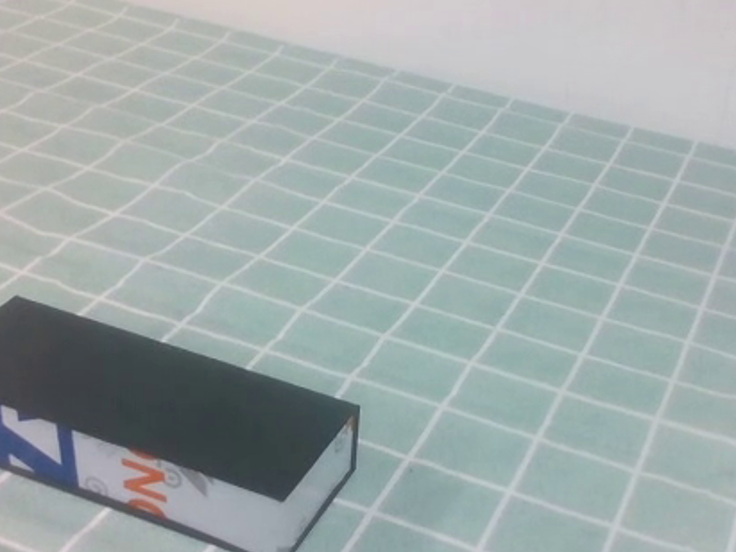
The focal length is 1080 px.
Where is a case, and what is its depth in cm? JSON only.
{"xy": [140, 427], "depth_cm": 44.8}
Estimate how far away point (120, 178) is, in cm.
71.9
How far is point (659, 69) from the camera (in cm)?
83.8
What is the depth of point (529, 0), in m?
0.85
